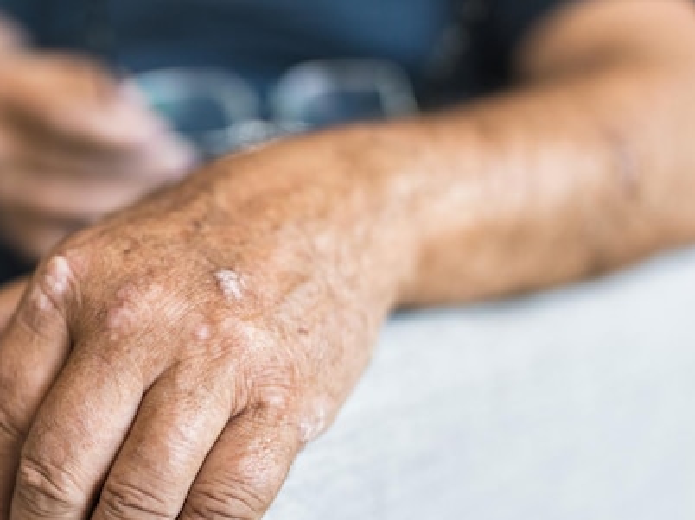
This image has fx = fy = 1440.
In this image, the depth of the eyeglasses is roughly 74 cm.
